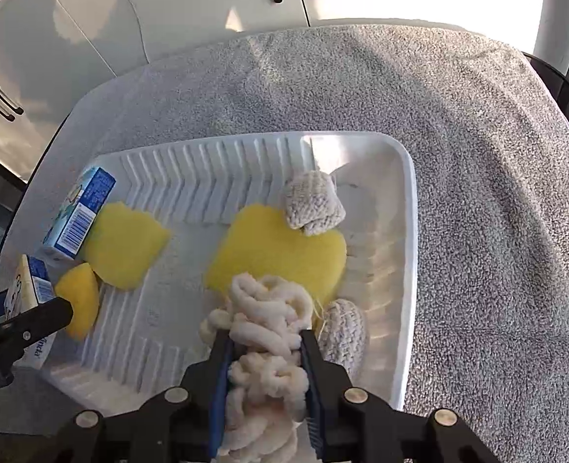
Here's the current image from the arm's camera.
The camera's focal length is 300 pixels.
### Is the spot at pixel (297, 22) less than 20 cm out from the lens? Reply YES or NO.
NO

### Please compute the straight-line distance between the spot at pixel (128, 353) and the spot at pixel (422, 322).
18.7 cm

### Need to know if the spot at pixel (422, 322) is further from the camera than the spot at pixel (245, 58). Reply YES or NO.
NO

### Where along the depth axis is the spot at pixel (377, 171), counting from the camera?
18.0 cm

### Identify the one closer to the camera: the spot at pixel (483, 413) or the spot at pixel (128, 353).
the spot at pixel (483, 413)

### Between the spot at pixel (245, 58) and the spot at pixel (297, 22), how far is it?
16.1 cm

